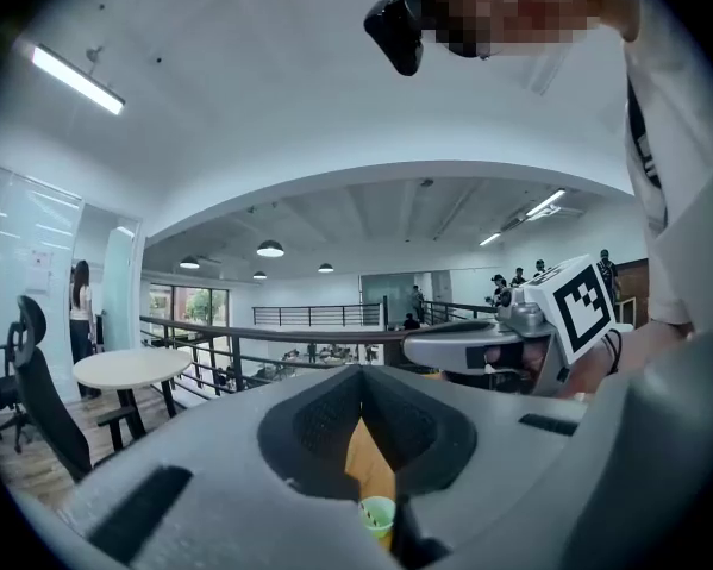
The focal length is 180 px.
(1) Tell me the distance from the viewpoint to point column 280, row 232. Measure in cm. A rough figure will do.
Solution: Estimated at 553 centimetres.
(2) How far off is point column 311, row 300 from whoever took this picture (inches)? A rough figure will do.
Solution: Somewhere near 275 inches.
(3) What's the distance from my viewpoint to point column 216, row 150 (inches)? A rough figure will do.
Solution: It's roughly 61 inches from the lens.
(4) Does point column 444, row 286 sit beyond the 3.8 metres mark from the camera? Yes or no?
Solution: yes
